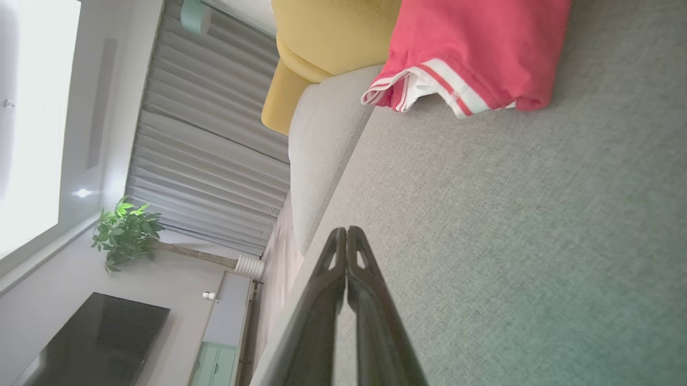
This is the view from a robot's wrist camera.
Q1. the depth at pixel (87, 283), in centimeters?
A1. 259.8cm.

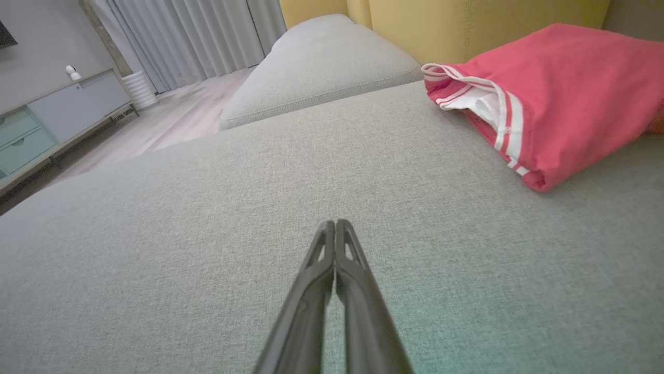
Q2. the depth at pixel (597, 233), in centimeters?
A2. 15.0cm.

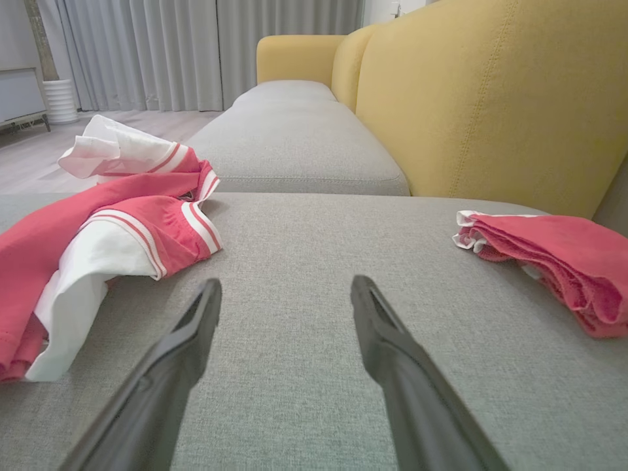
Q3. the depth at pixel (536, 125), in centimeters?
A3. 55.9cm.

